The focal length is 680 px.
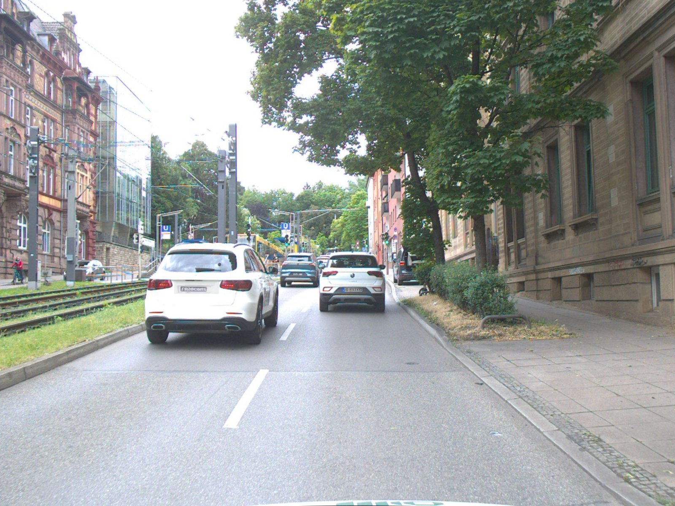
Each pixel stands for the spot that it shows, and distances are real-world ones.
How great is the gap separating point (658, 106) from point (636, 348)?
454 cm

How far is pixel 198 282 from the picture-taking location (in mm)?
10178

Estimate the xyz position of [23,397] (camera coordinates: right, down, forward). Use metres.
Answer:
(-3.34, 1.47, 7.34)

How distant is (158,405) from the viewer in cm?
701

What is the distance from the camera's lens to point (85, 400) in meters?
7.24

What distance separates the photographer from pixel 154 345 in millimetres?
10754

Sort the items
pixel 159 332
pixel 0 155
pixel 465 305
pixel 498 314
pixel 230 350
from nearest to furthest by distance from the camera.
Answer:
1. pixel 159 332
2. pixel 230 350
3. pixel 498 314
4. pixel 465 305
5. pixel 0 155

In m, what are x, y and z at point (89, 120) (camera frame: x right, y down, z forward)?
(-22.01, -11.20, 61.04)

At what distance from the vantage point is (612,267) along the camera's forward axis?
13922 mm

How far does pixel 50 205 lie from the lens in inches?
2157

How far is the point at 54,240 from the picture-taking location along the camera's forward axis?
184ft

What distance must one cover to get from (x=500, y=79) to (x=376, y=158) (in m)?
10.9

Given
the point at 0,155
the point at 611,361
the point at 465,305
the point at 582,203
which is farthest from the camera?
the point at 0,155

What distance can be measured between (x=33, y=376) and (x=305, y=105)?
9547mm

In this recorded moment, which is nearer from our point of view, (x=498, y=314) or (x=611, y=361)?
(x=611, y=361)

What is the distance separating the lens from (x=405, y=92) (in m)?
14.7

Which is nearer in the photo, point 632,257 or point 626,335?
point 626,335

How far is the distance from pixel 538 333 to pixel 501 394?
13.8 feet

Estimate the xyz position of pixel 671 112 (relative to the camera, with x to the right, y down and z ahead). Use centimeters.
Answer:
(568, -228, 1143)

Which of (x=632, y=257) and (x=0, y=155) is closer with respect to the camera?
(x=632, y=257)

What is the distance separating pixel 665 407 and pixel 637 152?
7667 mm

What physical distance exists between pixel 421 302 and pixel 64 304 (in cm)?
1007

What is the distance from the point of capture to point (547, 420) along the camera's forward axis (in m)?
6.37
